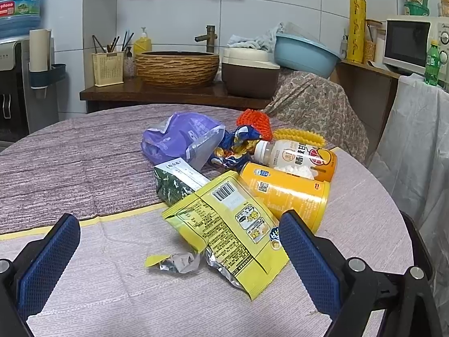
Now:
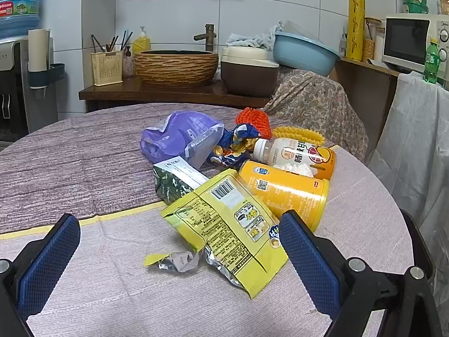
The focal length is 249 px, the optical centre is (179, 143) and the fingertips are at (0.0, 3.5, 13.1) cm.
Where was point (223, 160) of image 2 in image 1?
[224, 161]
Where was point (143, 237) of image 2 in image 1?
[144, 238]
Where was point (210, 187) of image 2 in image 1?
[211, 189]
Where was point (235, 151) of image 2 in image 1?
[235, 153]
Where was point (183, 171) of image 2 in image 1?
[184, 172]
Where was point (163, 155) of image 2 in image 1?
[164, 156]
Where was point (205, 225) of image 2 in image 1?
[206, 227]
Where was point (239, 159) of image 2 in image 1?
[240, 160]
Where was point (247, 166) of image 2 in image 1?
[248, 168]
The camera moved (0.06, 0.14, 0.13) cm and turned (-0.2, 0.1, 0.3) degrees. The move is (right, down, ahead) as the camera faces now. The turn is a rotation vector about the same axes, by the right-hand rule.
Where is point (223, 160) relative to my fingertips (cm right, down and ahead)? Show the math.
Match in image 1: (224, 161)
Lens distortion: small
Corrected for the turn = (224, 161) rotated by (0.2, -0.1, -0.3) degrees = (224, 160)
Shift in x = 224 - 223 = 1 px, too small to triangulate
Estimated depth ≈ 39.0 cm
Right of the camera = (x - centre x) * depth / focal length = (223 - 179) * 39.0 / 249 = 6.9 cm
Down from the camera = (y - centre y) * depth / focal length = (160 - 143) * 39.0 / 249 = 2.7 cm
Offset = (right, down, depth) - fingertips = (6.9, 2.7, 39.0) - (0.0, 3.5, 13.1) = (6.9, -0.8, 25.9) cm
Would the fingertips close on that exact spot? no
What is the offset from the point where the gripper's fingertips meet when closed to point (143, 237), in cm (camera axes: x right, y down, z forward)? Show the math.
Match in image 1: (144, 238)
Lens distortion: small
Corrected for the turn = (144, 238) rotated by (0.2, -0.1, -0.3) degrees = (144, 237)
Shift in x = 144 - 143 = 1 px, too small to triangulate
Estimated depth ≈ 26.7 cm
Right of the camera ≈ -4.1 cm
Down from the camera ≈ 10.8 cm
Offset = (right, down, depth) - fingertips = (-4.1, 10.8, 26.7) - (0.0, 3.5, 13.1) = (-4.1, 7.3, 13.6) cm
Would the fingertips close on that exact spot? no
